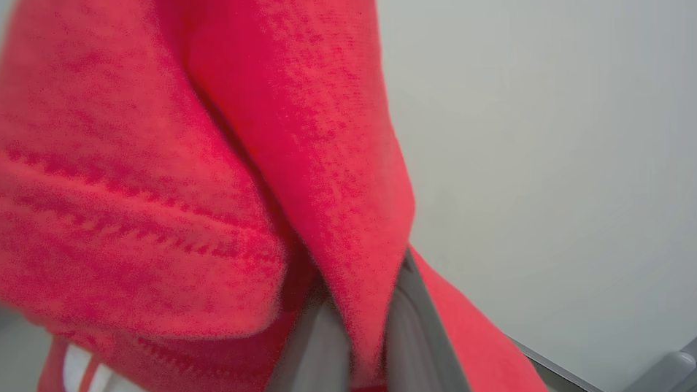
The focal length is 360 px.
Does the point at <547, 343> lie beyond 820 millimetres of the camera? no
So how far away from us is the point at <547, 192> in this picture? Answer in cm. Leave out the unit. 53.7
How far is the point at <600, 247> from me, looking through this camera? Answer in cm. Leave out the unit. 52.9
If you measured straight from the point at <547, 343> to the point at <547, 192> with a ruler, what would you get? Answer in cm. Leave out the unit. 29.3
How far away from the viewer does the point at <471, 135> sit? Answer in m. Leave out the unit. 0.563
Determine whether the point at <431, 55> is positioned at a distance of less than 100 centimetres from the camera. yes
